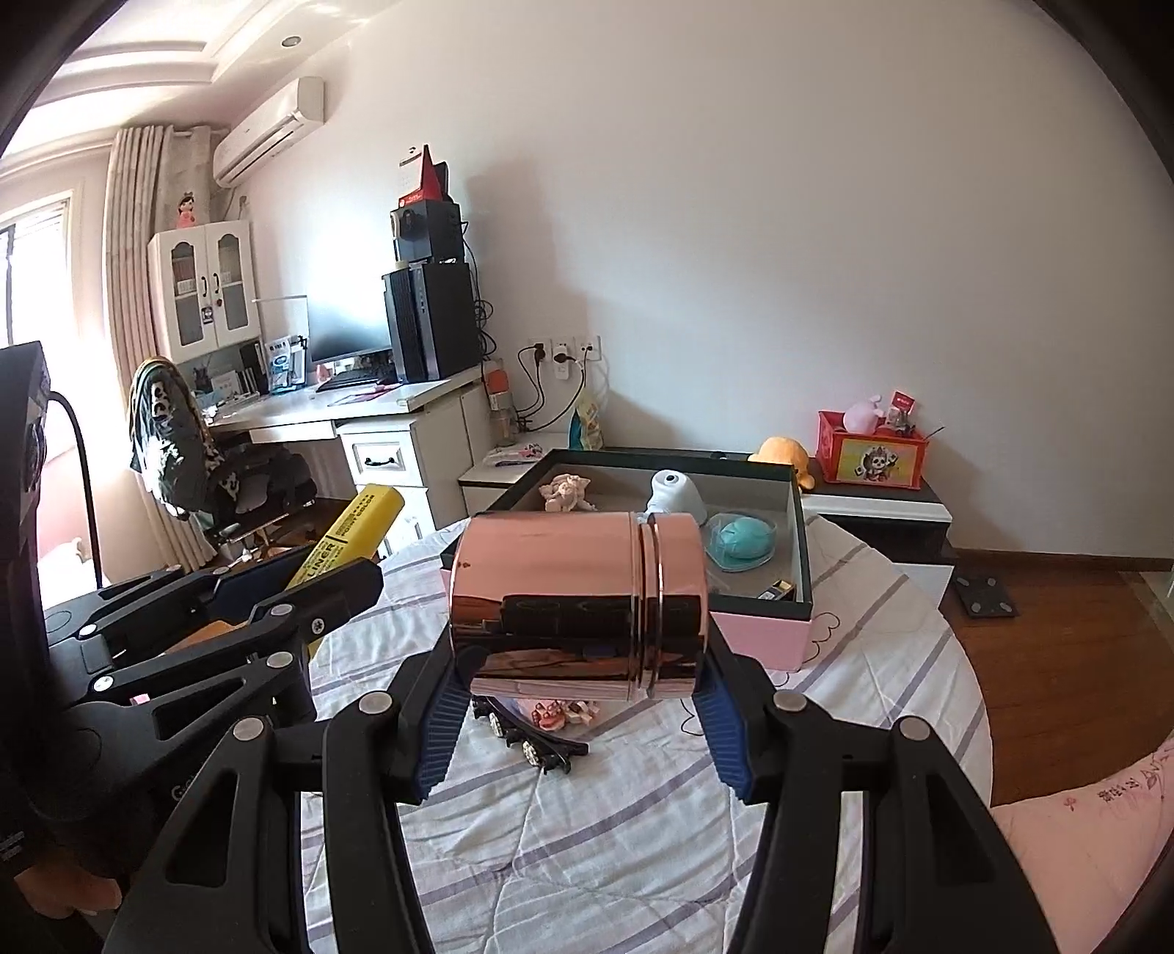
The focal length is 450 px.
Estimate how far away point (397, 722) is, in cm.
7.1
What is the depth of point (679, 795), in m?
0.208
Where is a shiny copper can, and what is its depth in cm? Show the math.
Position in the image: (577, 604)
Edges: (449, 603), (707, 607)
Size in pixels = sqrt((707 - 449)**2 + (607 - 603)**2) = 258 px
Actual size ~ 5.4 cm
Distance from the camera = focal length * actual size / size in pixels = 450 * 5.4 / 258 = 9.4 cm
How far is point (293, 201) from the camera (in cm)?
150.2
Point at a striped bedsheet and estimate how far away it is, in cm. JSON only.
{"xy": [625, 853], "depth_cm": 17.9}
